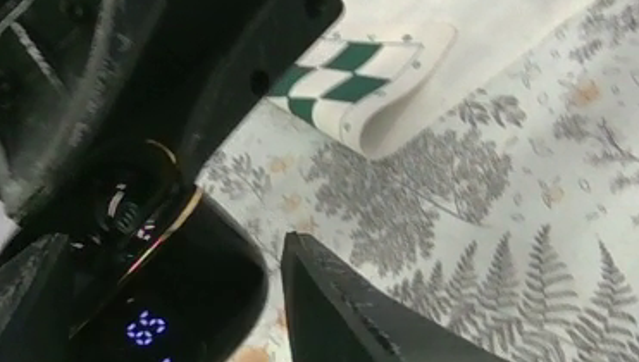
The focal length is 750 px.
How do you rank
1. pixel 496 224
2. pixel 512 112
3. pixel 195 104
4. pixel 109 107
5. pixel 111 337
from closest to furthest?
pixel 111 337, pixel 109 107, pixel 195 104, pixel 496 224, pixel 512 112

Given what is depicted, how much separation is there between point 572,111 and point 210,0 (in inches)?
10.50

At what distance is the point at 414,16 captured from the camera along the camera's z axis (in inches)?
22.55

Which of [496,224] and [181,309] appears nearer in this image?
[181,309]

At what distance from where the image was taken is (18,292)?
0.104m

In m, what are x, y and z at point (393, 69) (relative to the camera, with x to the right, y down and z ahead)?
(0.049, -0.078, 0.537)

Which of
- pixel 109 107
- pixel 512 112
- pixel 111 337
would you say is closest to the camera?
pixel 111 337

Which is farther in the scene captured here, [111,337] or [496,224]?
[496,224]

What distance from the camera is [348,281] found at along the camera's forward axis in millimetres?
117

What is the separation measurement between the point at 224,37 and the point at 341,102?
29.8 cm

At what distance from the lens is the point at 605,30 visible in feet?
1.498

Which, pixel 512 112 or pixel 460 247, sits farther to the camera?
pixel 512 112

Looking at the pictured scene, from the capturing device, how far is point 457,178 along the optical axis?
450mm

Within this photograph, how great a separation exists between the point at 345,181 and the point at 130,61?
0.330 metres

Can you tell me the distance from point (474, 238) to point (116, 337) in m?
0.297

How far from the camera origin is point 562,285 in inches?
14.62

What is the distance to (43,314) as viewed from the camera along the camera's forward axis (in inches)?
4.69

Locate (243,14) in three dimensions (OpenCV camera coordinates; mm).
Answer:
(-23, -50, 224)

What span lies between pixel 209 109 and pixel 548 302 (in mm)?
229

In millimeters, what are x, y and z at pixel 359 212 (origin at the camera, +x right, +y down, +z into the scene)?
(22, 20, 479)

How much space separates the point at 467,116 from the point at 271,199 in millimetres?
148

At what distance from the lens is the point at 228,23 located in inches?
8.90

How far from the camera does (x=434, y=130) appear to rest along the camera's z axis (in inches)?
19.10
